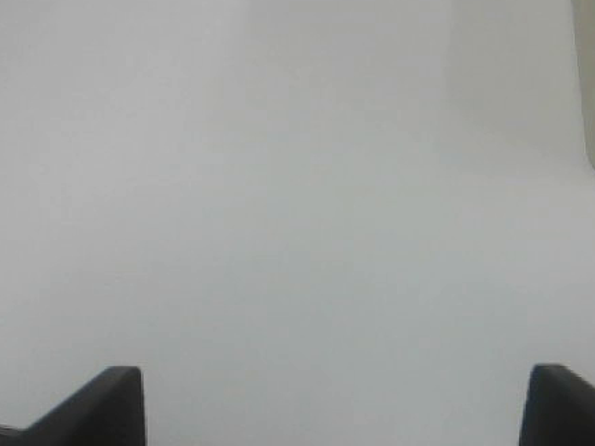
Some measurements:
In this image, the depth of the spot at pixel (193, 111) is roughly 475 mm.
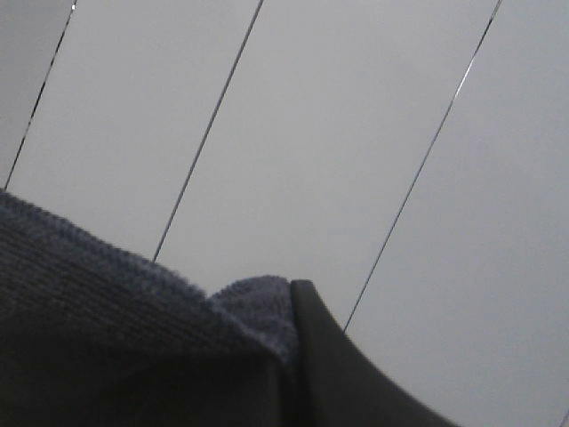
In this image, the depth of the spot at pixel (99, 212) is roughly 591 mm.
